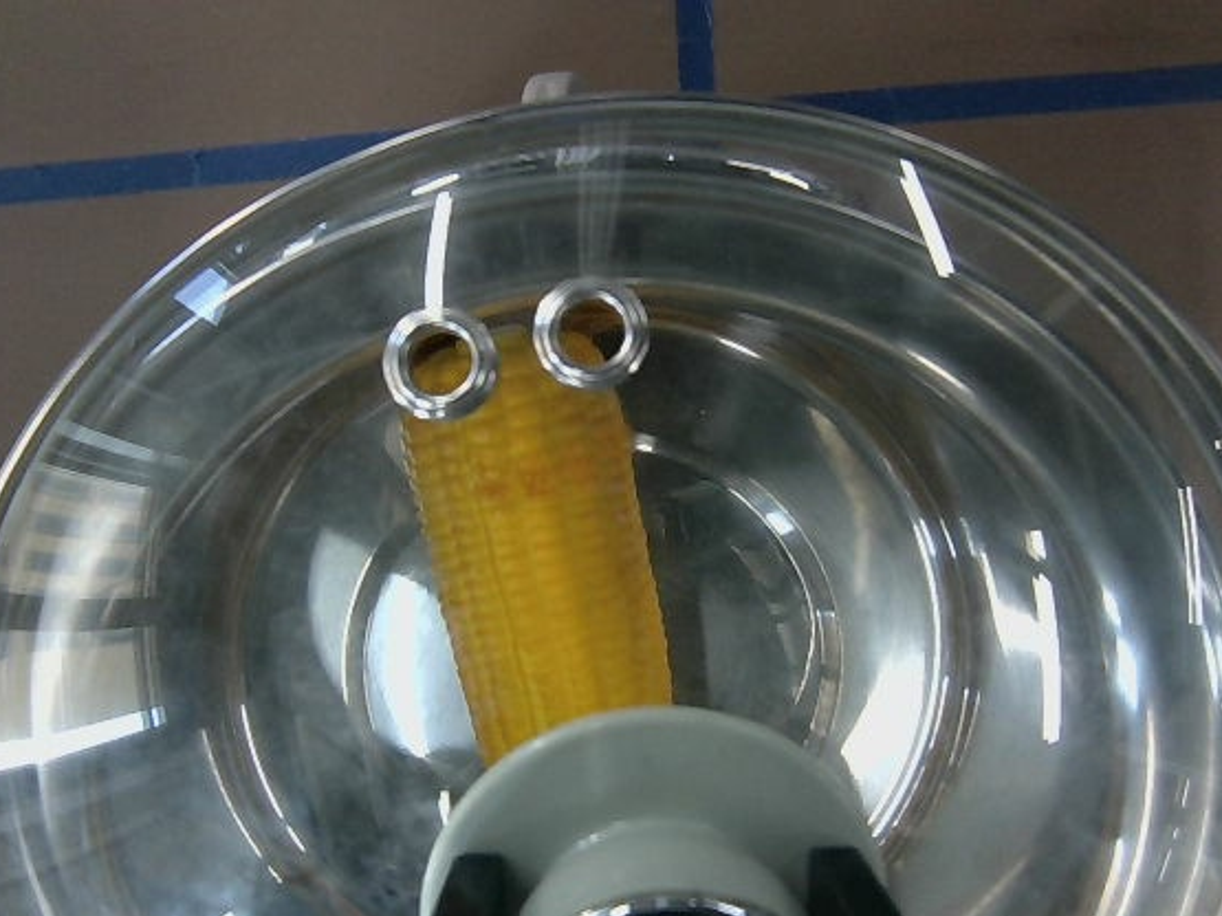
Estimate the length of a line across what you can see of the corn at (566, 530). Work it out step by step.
True size ≈ 4.7 cm
Endpoints: (435, 562), (639, 513)
Size in the image = √((639 - 435)² + (562 - 513)²) = 210 px
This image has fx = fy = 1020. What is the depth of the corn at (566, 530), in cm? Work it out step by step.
Distance = focal length · true size / size in the image = 1020 · 4.7 / 210 = 22.8 cm
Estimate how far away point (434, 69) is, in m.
0.28
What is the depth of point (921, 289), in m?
0.19
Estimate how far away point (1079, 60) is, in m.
0.28
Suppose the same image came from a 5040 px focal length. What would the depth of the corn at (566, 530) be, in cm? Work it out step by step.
Distance = focal length · true size / size in the image = 5040 · 4.7 / 210 = 112.8 cm
